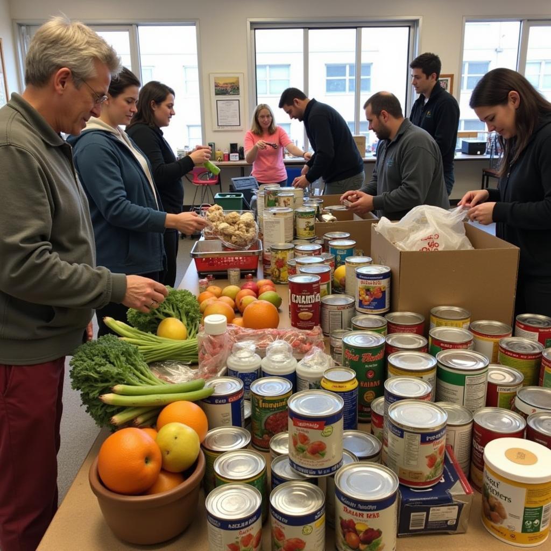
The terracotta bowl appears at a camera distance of 4 ft.
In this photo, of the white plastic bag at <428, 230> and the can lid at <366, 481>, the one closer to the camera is the can lid.
